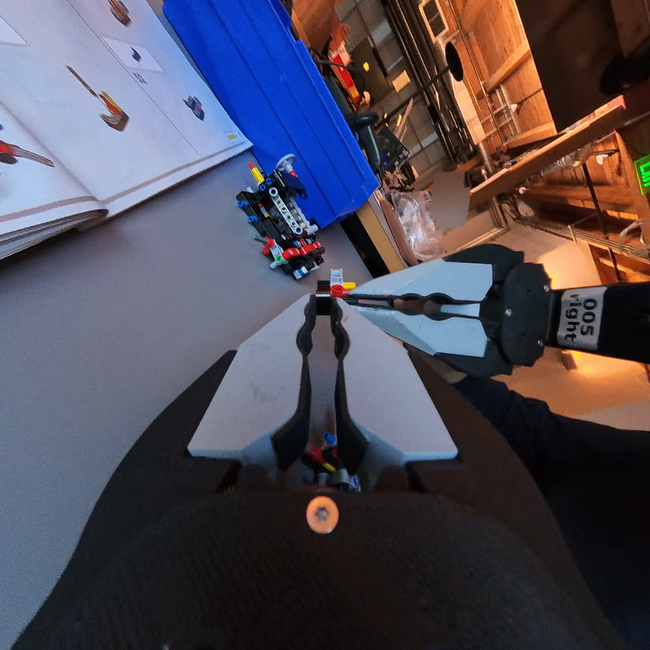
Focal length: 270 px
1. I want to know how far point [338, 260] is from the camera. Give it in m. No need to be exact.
0.44 m
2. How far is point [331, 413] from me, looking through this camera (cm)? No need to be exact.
24 cm
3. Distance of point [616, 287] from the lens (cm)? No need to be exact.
16 cm
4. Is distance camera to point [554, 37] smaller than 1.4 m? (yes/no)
no
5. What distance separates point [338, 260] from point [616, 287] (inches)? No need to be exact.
13 in
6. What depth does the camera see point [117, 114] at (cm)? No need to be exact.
17 cm
